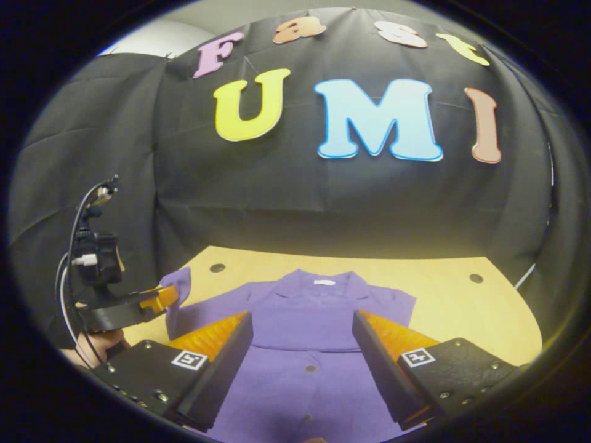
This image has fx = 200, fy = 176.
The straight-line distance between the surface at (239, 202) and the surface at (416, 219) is 60.6 cm.
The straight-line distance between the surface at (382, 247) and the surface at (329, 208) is 23.0 cm.
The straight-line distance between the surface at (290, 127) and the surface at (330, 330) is 61.8 cm.
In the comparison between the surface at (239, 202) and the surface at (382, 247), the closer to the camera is the surface at (382, 247).
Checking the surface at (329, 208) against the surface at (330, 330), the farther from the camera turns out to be the surface at (329, 208).
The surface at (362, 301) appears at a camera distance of 39.1 cm.
